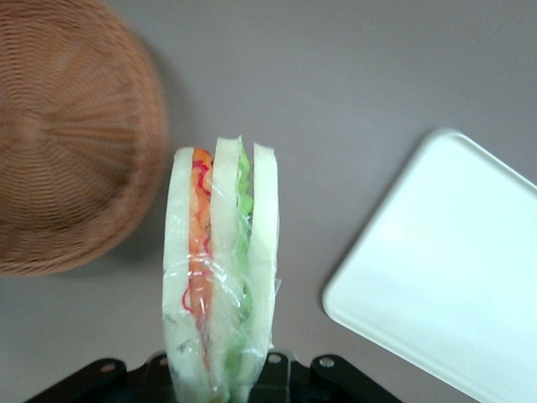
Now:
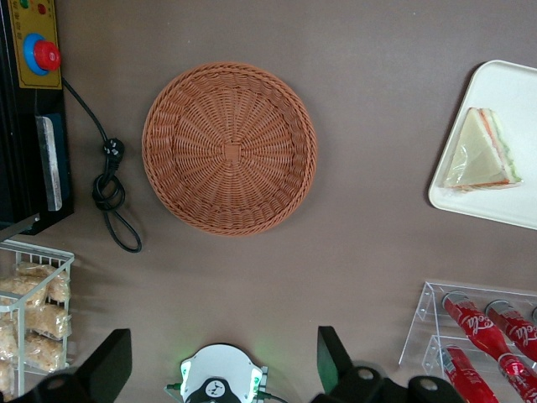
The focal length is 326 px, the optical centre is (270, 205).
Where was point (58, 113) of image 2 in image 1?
out of view
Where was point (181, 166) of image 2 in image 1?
out of view
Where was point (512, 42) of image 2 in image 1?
[488, 121]
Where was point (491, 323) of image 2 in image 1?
out of view
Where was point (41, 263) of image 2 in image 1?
out of view
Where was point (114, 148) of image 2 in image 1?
out of view
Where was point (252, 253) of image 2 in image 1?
[32, 303]
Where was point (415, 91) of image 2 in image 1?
[349, 138]
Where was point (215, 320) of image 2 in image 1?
out of view
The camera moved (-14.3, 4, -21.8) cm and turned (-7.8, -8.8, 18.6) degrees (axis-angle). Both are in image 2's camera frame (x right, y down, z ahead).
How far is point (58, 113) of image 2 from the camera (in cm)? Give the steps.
Same point in image 1: out of view, so can't triangulate
Estimated depth ≈ 54.6 cm
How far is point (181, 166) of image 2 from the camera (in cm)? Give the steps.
Same point in image 1: out of view, so can't triangulate
Estimated depth ≈ 59.4 cm
